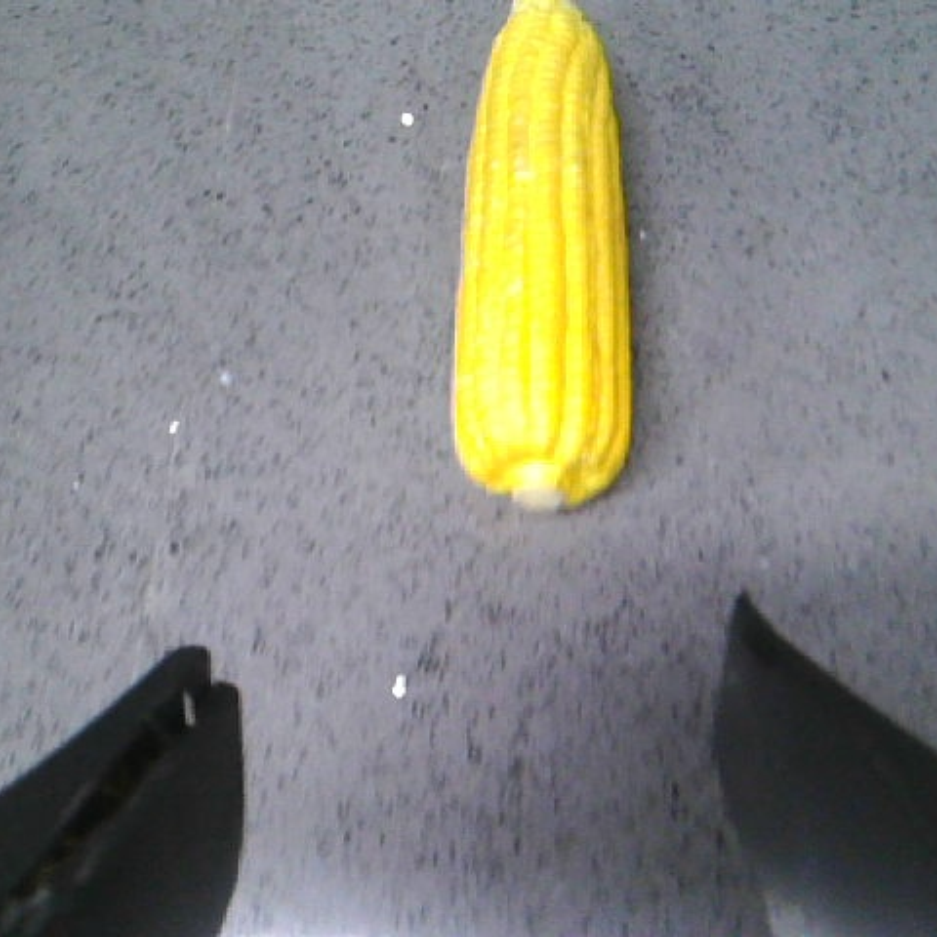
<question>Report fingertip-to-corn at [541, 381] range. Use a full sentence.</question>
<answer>The straight-line distance between the gripper tips and the corn at [541, 381] is 14.0 cm.</answer>
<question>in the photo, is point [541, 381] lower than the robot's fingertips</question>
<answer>No.</answer>
